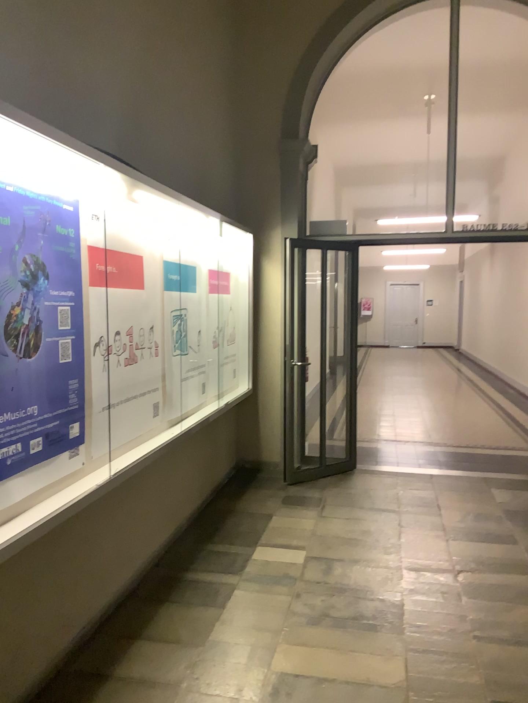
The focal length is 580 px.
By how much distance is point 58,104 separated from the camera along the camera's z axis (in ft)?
7.84

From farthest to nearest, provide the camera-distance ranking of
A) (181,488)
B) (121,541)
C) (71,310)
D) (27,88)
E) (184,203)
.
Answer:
(181,488), (184,203), (121,541), (71,310), (27,88)

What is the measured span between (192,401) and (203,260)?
38.5 inches

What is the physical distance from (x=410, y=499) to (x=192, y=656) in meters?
2.41

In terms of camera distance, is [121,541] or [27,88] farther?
[121,541]

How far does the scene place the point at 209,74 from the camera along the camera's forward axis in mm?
4258

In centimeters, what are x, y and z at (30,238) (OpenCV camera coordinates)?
(-86, -39, 216)

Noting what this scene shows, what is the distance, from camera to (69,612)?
256 centimetres

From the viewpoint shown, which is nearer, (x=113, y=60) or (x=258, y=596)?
(x=113, y=60)

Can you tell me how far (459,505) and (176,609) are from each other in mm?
2374

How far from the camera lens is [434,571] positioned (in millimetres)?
3346

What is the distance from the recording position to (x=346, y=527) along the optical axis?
3.99 metres

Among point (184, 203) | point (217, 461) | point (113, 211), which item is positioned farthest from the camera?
point (217, 461)

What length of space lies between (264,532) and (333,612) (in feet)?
3.40

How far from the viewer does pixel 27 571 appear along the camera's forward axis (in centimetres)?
225

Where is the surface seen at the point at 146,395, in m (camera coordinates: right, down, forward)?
(-0.66, 0.29, 3.28)

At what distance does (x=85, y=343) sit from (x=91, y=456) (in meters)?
0.51

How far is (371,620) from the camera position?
2.85 metres

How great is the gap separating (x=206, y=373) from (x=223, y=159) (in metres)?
1.69

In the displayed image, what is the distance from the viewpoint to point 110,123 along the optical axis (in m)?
2.85

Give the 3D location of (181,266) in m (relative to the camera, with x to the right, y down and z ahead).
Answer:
(-0.52, -0.49, 3.70)

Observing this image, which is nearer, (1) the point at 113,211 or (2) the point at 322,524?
(1) the point at 113,211

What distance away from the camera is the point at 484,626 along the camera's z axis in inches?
110
